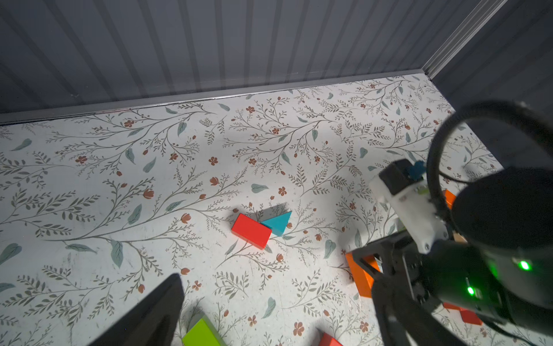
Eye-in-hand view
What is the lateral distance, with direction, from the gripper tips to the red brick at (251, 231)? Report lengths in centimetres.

3.8 cm to the left

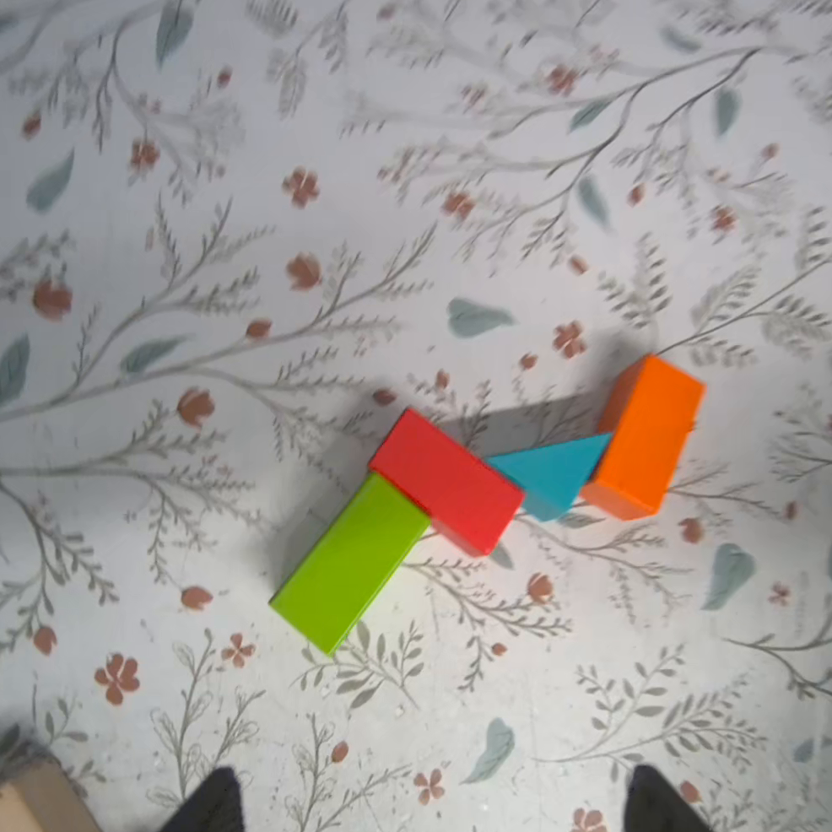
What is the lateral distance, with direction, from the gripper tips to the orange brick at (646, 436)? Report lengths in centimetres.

9.0 cm to the right

